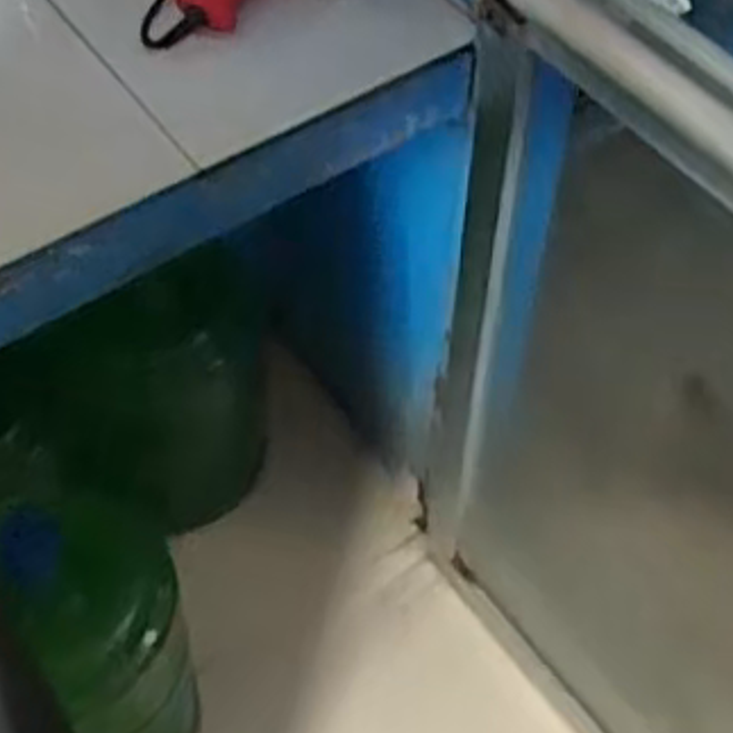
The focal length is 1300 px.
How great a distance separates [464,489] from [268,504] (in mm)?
264

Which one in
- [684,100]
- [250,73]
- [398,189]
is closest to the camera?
[684,100]

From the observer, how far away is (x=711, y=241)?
2013mm

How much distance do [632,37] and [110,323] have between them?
82.1 cm

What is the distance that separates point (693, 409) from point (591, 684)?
49.8 centimetres

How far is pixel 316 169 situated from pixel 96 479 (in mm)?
672

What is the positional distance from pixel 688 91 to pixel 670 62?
45 millimetres

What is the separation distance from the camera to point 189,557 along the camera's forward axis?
172.6cm

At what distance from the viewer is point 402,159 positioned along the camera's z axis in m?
1.466

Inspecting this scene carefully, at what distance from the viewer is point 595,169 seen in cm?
210.6

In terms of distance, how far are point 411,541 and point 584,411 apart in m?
0.386

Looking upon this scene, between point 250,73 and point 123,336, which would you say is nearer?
point 250,73

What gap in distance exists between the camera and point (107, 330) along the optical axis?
151.0 cm

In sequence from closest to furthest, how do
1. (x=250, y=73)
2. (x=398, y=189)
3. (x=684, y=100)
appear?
(x=684, y=100) → (x=250, y=73) → (x=398, y=189)

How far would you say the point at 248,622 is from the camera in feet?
5.567

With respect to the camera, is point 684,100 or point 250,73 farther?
point 250,73

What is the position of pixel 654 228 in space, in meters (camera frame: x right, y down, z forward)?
(0.456, -0.220, 2.042)

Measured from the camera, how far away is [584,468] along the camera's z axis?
1.902m

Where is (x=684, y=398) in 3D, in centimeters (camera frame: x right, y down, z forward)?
(46.7, 4.5, 192.4)

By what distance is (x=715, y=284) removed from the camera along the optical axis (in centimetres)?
198.1

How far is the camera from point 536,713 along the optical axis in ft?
5.233

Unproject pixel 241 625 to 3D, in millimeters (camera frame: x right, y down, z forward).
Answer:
(-158, 325, 1693)
